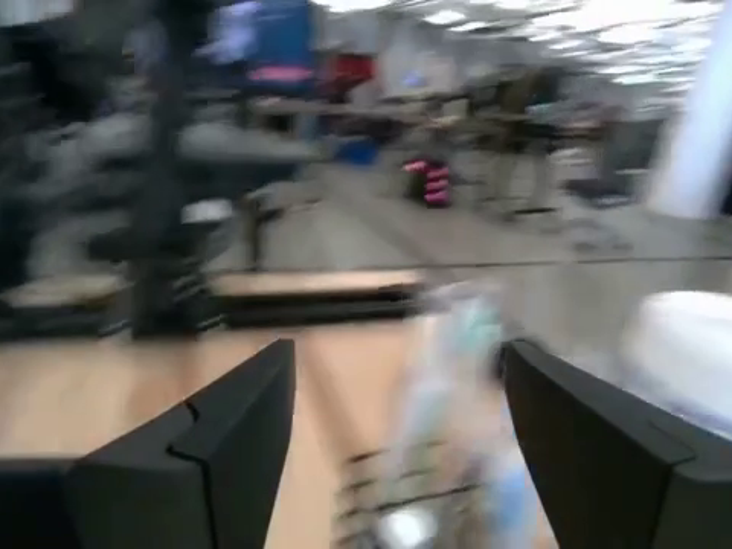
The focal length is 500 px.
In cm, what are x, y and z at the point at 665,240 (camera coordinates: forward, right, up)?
(489.9, 293.6, 33.6)

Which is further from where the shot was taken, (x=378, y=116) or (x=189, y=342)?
(x=378, y=116)

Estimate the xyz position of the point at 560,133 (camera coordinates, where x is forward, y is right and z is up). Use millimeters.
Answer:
(5168, 2012, 1461)

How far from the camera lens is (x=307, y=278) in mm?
788

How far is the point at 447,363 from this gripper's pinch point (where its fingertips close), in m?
0.163

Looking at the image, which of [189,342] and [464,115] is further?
[464,115]

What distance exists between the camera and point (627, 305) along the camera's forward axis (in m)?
3.266

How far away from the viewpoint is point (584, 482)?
0.076m

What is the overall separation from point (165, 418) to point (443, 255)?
3.735 meters

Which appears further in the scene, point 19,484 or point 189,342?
point 189,342

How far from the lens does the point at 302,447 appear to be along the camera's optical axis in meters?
0.443

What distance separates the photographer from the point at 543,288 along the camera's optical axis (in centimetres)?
335.8

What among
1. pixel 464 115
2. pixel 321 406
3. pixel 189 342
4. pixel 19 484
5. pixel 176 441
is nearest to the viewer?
pixel 19 484

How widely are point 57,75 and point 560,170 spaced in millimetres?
5590

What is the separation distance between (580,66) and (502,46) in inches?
33.47

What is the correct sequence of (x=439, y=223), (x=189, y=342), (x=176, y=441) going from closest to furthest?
(x=176, y=441)
(x=189, y=342)
(x=439, y=223)

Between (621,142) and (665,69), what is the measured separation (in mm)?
1177

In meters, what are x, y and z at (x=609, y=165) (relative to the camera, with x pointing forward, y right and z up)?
(4.679, 2.277, 1.021)

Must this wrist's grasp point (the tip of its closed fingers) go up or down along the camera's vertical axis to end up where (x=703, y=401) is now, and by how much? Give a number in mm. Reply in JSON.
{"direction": "down", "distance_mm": 42}

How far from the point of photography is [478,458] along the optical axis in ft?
0.923

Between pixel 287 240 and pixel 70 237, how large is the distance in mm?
3396

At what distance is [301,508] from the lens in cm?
38.0

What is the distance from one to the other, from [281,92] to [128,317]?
0.533 metres

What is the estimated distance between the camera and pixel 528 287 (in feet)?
11.019

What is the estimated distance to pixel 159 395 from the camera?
0.484 m

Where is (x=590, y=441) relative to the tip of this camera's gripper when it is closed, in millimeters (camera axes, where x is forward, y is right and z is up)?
(-35, 26, -6)

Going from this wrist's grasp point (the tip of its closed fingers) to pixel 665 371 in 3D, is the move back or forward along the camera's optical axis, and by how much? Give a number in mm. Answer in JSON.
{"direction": "forward", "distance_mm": 145}
